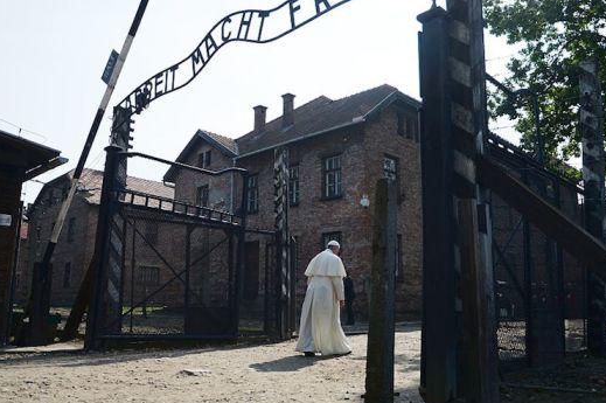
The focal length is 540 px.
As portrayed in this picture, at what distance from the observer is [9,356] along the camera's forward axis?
7.97m

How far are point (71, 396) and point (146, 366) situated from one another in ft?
6.62

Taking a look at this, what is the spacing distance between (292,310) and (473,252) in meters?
8.37

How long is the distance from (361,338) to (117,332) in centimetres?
562

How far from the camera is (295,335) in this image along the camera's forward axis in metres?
12.2

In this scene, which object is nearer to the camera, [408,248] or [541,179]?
[541,179]

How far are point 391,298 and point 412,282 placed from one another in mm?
18206

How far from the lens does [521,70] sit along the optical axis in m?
18.1

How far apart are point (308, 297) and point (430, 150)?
5.37 m

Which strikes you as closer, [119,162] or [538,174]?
[538,174]

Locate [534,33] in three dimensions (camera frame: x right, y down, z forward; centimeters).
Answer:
(716, -521, 1674)

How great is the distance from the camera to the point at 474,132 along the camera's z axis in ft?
14.1

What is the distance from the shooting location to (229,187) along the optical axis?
2669 cm

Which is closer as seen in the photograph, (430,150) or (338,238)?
(430,150)

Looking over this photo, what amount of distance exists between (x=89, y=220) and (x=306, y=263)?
629 inches

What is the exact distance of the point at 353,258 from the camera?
20614mm

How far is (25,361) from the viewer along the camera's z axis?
292 inches

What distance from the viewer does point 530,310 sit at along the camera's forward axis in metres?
5.97

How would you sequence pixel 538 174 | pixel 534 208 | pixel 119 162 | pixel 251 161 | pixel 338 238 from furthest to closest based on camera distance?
1. pixel 251 161
2. pixel 338 238
3. pixel 119 162
4. pixel 538 174
5. pixel 534 208

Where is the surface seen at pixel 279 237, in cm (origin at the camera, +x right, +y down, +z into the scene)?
(-48, 74, 1115)

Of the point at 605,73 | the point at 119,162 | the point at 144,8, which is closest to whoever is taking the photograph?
the point at 119,162

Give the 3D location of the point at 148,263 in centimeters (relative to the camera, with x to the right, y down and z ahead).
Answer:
(-945, 379, 3318)

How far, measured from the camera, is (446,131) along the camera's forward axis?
4.34 m
